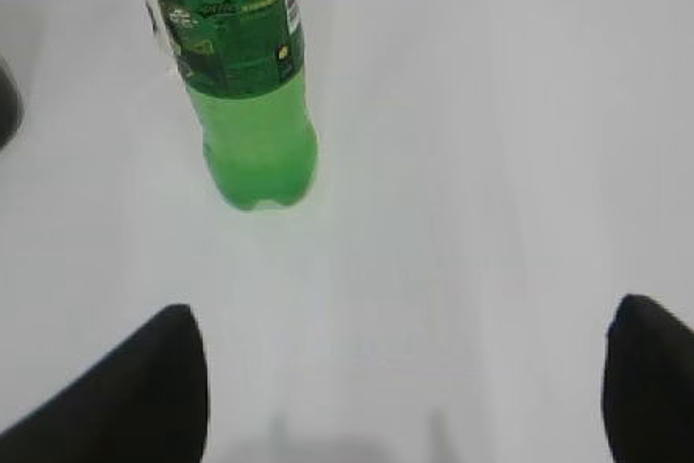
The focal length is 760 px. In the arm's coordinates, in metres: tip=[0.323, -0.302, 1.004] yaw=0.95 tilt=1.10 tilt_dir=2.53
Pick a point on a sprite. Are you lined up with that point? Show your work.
Sprite: pixel (231, 44)
Spot straight below the gripper: below the image
Error right in the image ≈ -0.068 m
Error up in the image ≈ 0.183 m
Image right, in the arm's axes = (cos(yaw), sin(yaw)) = (cos(0.95), sin(0.95)) = (0.582, 0.813)
Image up, in the arm's axes = (-sin(yaw), cos(yaw)) = (-0.813, 0.582)
Move = error right * image right + error up * image up = -0.068 * (0.582, 0.813) + 0.183 * (-0.813, 0.582) = (-0.188, 0.051) m
New position = tip + move = (0.323, -0.302) + (-0.188, 0.051) = (0.135, -0.251) m
Length of the move = sqrt((-0.188)^2 + 0.051^2) = 0.195 m
Lined up (within 0.02 m)? 0.195 >= 0.02, so no
